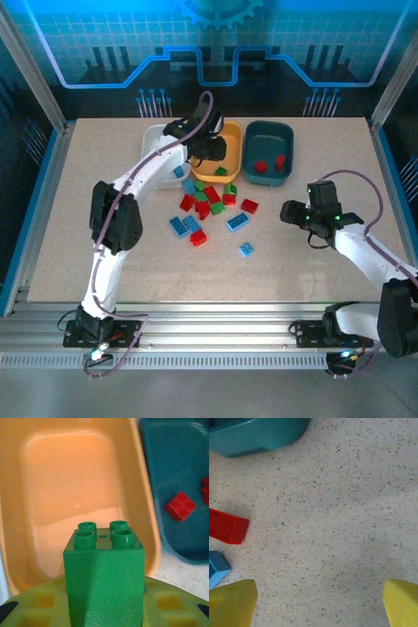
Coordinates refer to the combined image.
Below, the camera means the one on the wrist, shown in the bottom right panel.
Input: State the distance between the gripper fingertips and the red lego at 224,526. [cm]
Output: 15.0
